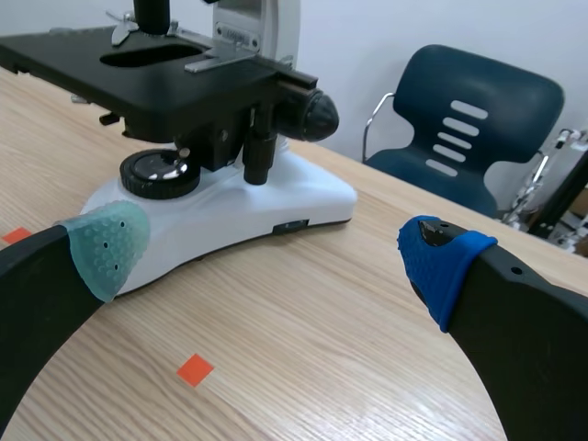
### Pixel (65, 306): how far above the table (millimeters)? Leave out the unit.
175

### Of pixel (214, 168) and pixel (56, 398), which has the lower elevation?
pixel (56, 398)

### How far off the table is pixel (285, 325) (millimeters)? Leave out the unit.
0

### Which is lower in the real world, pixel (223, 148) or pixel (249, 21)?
pixel (223, 148)

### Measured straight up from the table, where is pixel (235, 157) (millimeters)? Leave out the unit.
77

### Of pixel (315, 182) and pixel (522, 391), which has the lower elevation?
pixel (315, 182)

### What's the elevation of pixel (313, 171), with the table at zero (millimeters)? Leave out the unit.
53

